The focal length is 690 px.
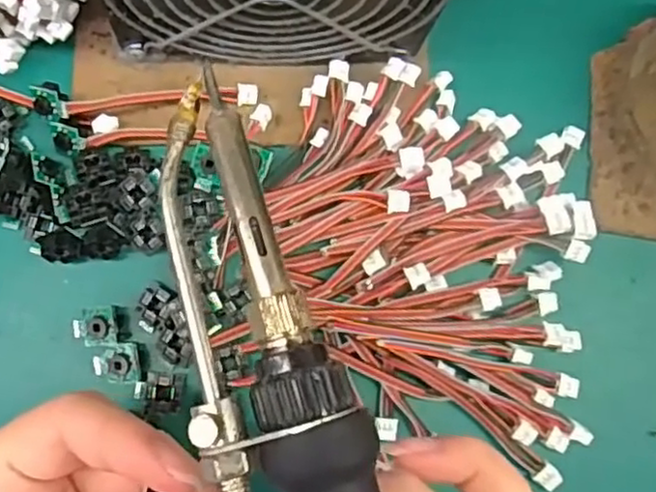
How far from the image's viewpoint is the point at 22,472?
0.565ft

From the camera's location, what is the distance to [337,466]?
135mm

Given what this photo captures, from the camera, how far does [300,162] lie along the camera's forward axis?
0.267 meters

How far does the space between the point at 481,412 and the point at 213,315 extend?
0.337 feet

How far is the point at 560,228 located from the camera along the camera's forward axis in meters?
0.261

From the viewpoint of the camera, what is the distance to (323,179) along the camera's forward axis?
0.872 feet

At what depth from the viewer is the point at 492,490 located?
181mm

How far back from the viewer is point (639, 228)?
11.16 inches

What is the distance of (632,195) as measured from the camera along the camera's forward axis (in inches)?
11.24

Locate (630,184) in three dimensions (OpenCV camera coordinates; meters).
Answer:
(0.115, -0.026, 0.286)

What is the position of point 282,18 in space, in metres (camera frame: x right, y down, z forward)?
(-0.017, -0.080, 0.234)

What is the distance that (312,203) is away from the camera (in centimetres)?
26.4

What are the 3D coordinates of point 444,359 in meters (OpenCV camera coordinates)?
(0.040, 0.039, 0.262)

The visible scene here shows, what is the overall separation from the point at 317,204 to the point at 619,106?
0.129m
